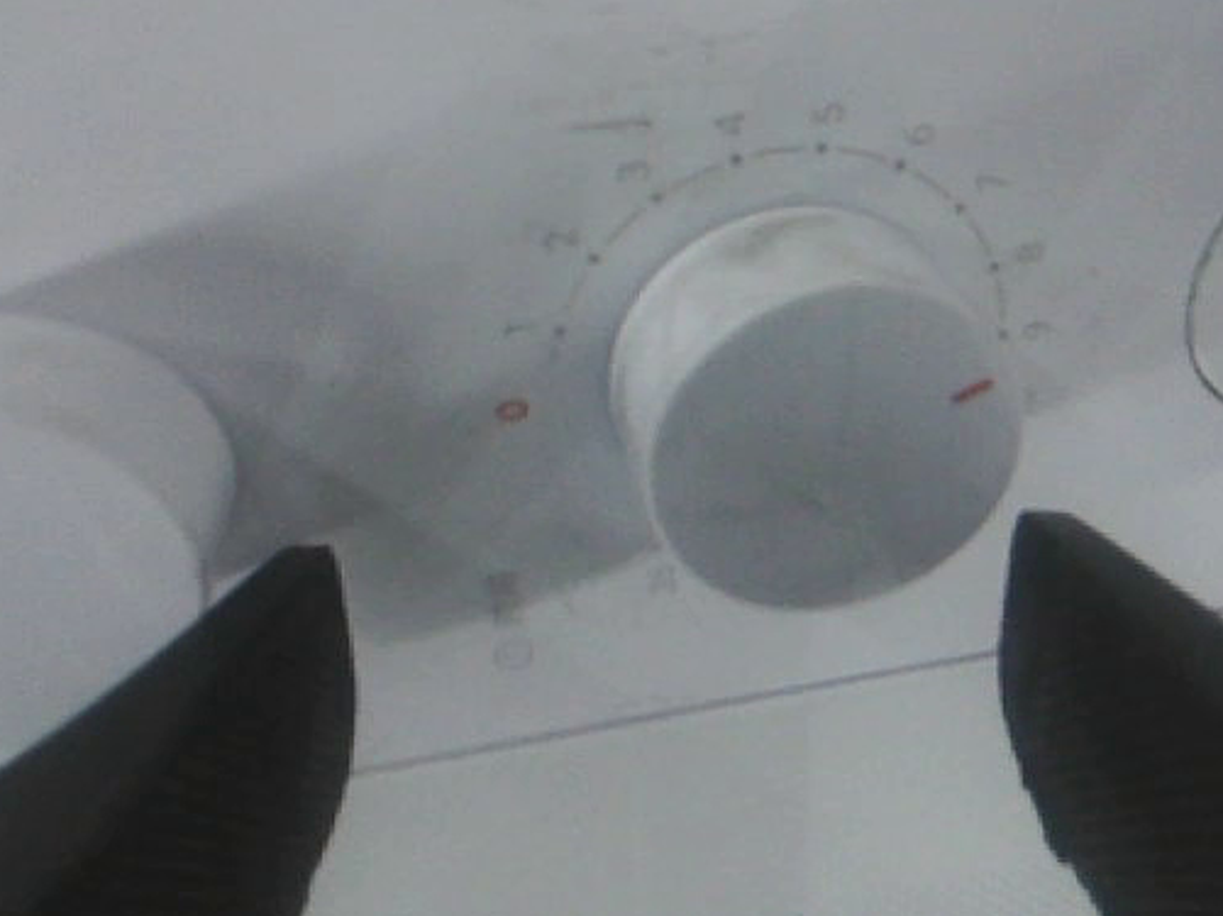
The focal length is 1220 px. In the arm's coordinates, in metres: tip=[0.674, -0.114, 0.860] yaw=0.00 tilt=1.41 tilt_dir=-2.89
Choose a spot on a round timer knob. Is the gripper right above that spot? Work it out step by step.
Round timer knob: pixel (818, 406)
Where the gripper would land: (744, 604)
Gap right in the image ≈ -0.002 m
Gap up in the image ≈ 0.023 m
Image right, in the arm's axes = (cos(yaw), sin(yaw)) = (cos(0.00), sin(0.00)) = (1.000, 0.000)
Image up, in the arm's axes = (-sin(yaw), cos(yaw)) = (0.000, 1.000)
Move = gap right · image right + gap up · image up = -0.002 · (1.000, 0.000) + 0.023 · (0.000, 1.000) = (-0.002, 0.023) m
Target = tip + move = (0.674, -0.114) + (-0.002, 0.023) = (0.672, -0.091) m
Distance to move = √((-0.002)² + 0.023²) = 0.023 m
Lined up (within 0.02 m)? 0.023 ≥ 0.02, so no
